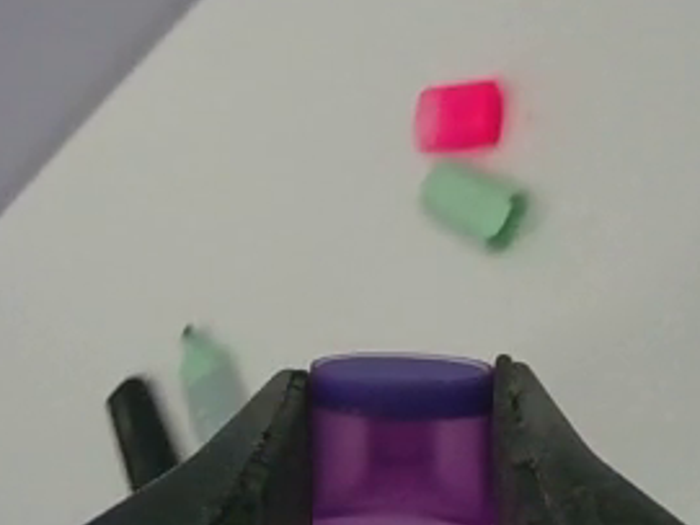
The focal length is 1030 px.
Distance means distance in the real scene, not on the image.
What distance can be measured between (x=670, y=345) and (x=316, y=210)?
0.568ft

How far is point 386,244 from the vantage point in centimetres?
40.3

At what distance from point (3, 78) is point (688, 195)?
365 millimetres

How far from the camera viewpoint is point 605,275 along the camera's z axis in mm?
334

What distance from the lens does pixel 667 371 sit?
31.0cm

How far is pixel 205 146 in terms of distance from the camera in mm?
496

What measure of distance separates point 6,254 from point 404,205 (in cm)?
28.4

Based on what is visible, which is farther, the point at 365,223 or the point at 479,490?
the point at 365,223

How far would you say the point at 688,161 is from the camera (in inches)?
12.74

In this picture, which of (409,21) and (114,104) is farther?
(114,104)

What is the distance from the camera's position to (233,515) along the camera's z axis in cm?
9.3

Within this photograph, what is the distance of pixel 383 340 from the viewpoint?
391mm

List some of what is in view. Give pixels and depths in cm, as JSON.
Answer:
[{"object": "green cap", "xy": [476, 205], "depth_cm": 35.9}, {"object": "pink cap", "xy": [461, 115], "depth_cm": 37.6}, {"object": "translucent purple pen cap", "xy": [404, 471], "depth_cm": 13.0}]

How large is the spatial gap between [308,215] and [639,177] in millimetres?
152

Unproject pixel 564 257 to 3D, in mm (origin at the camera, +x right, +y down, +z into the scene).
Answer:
(74, -2, 347)

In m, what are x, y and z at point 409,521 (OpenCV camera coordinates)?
(0.008, 0.033, 0.130)

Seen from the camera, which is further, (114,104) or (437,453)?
(114,104)

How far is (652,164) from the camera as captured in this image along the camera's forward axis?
1.090 feet
